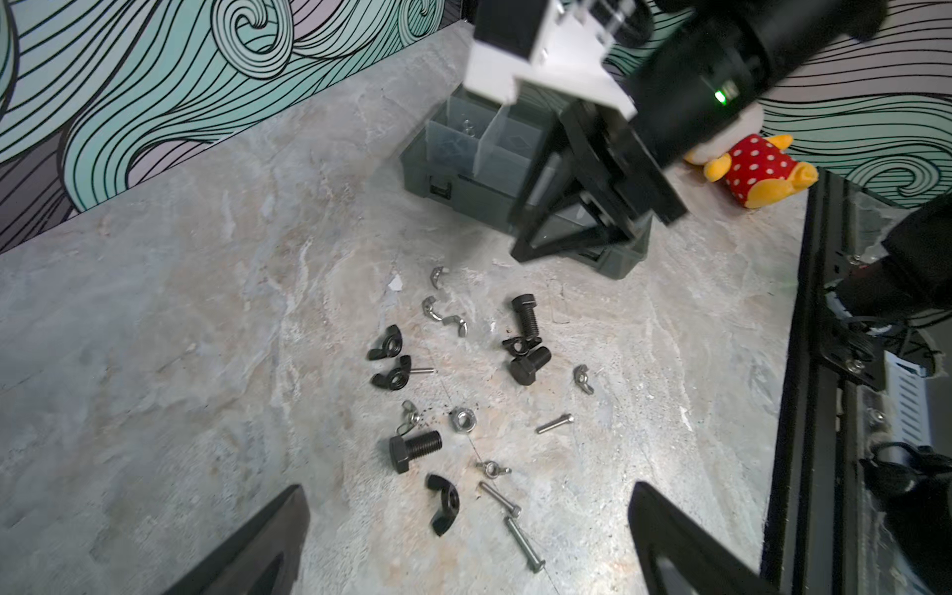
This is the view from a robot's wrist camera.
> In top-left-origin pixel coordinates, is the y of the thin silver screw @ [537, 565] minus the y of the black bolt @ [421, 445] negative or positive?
Positive
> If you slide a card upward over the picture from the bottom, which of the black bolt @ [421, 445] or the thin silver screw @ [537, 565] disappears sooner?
The thin silver screw
